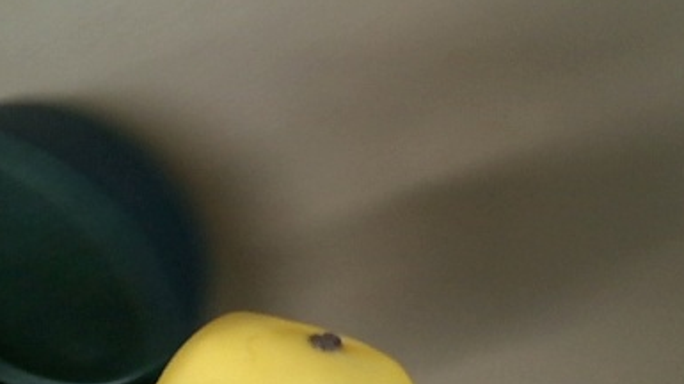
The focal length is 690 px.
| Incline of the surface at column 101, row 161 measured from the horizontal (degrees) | 82° |
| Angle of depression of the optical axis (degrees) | 72° |
